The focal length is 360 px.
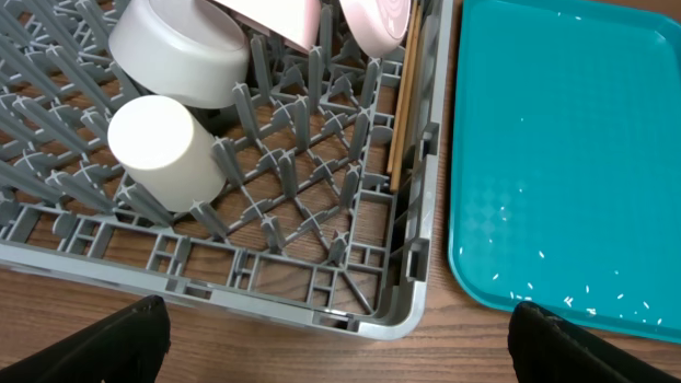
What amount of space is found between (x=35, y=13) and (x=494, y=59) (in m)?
0.500

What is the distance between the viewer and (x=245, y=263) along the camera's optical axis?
1.052 feet

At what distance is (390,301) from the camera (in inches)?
11.36

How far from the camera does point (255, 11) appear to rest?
27.7 cm

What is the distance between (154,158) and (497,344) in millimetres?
320

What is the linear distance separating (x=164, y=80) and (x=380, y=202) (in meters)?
0.215

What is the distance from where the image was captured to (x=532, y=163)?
383mm

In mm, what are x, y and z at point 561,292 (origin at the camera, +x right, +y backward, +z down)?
(210, -336, 97)

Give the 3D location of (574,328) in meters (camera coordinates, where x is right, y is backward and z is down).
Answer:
(0.050, -0.076, 0.030)

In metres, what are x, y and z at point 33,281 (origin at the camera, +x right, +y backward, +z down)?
(-0.268, -0.308, 0.079)

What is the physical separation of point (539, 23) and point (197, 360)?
54.4 centimetres

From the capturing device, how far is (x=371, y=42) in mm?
307

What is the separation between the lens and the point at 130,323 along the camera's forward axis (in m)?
0.079

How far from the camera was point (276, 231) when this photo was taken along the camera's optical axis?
30.4 centimetres

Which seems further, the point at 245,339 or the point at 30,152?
the point at 30,152

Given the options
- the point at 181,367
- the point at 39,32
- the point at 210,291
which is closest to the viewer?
the point at 210,291

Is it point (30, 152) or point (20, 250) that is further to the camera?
point (30, 152)

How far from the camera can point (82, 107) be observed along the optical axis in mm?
360

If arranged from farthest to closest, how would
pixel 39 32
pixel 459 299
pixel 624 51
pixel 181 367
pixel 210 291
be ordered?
pixel 624 51
pixel 39 32
pixel 459 299
pixel 181 367
pixel 210 291

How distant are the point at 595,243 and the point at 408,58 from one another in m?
0.273

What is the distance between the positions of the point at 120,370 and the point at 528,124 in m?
0.430

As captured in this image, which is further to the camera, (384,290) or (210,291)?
(384,290)

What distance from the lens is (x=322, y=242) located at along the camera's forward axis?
329 mm
